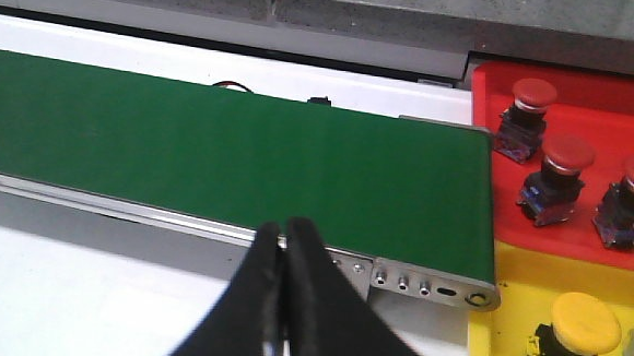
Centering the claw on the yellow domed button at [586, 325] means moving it 0.17 metres right and 0.15 metres down.
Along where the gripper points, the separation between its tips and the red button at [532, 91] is 0.36 metres.
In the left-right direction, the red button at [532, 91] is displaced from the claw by 0.22 metres right.
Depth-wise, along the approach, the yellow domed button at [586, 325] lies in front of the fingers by 0.15 metres.
